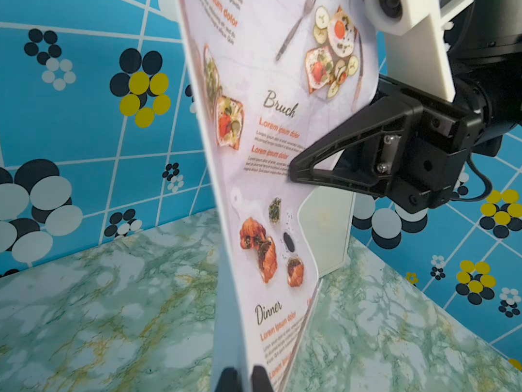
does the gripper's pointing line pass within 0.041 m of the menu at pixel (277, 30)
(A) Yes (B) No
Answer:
(B) No
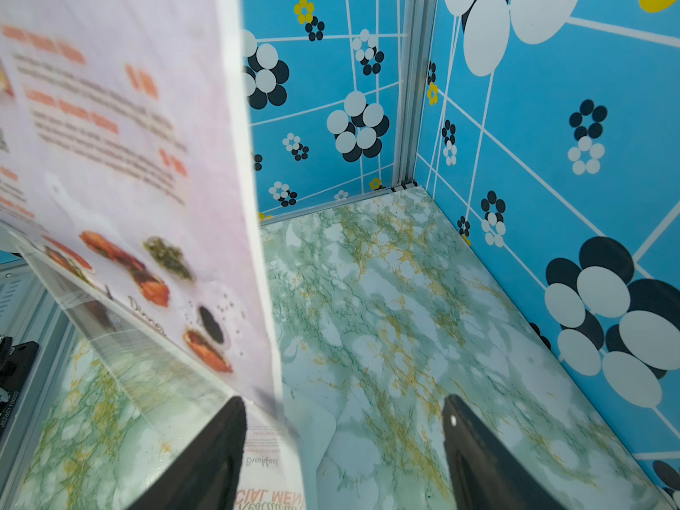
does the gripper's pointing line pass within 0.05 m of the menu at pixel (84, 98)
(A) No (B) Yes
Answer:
(A) No
